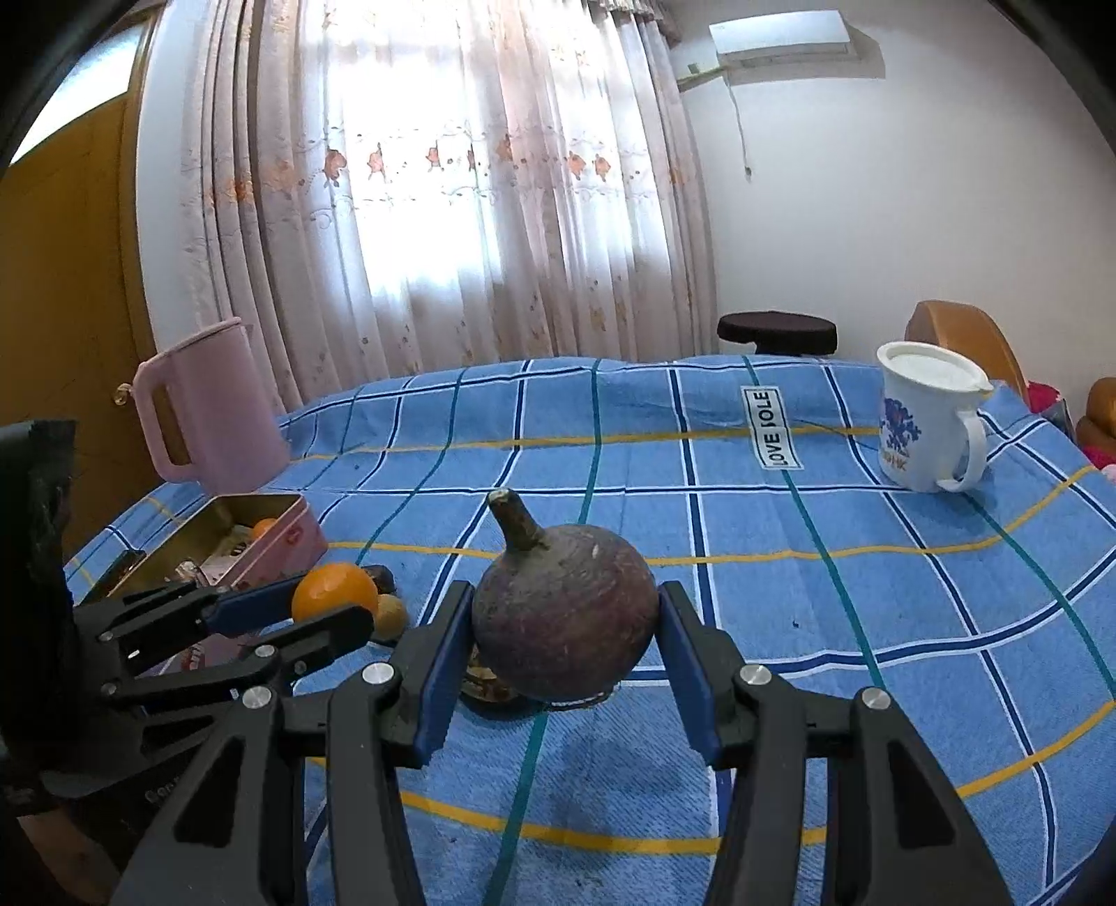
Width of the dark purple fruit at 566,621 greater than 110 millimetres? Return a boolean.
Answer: false
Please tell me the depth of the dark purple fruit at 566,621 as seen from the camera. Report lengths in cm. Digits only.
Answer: 9.2
